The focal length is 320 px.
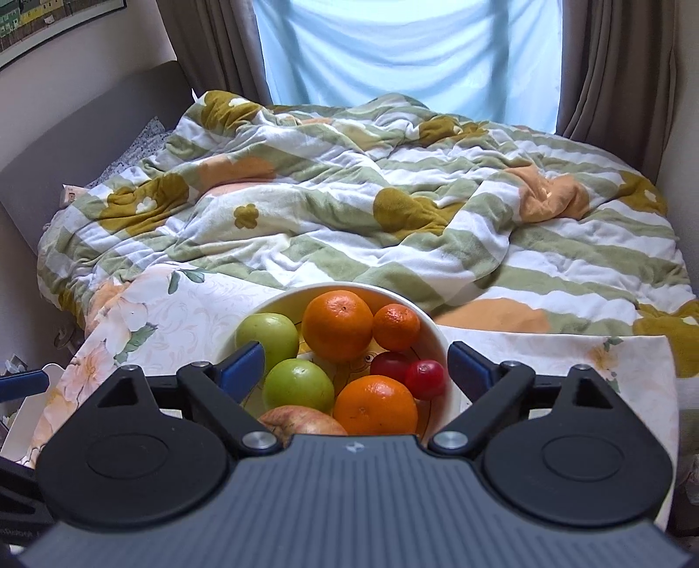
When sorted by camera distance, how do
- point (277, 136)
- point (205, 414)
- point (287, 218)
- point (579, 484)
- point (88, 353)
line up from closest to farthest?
1. point (579, 484)
2. point (205, 414)
3. point (88, 353)
4. point (287, 218)
5. point (277, 136)

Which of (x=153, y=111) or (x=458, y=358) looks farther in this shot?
(x=153, y=111)

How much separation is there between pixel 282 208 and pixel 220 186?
0.261 m

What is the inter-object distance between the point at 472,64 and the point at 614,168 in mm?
684

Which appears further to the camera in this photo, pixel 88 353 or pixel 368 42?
pixel 368 42

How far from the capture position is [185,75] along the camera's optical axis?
127.8 centimetres

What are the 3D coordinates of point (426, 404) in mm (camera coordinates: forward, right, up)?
(220, 53, -99)

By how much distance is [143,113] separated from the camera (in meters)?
1.128

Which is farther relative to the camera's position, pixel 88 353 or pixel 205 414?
pixel 88 353

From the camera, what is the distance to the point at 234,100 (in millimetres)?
966

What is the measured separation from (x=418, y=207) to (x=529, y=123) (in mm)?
926

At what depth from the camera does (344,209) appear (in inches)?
26.74

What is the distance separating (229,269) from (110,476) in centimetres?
65.7

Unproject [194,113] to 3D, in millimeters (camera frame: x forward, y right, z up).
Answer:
(962, -561, 550)

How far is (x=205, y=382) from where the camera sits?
0.079 metres

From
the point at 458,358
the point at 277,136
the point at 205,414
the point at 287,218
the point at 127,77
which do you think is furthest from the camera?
the point at 127,77

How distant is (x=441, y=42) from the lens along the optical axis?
3.374ft

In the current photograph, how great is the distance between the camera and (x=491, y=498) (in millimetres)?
40

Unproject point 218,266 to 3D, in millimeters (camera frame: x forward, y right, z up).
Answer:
(666, -291, 5)

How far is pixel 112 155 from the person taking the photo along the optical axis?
40.59 inches

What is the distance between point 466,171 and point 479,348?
0.616 metres

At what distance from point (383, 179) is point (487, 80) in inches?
32.29

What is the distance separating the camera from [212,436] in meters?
0.055
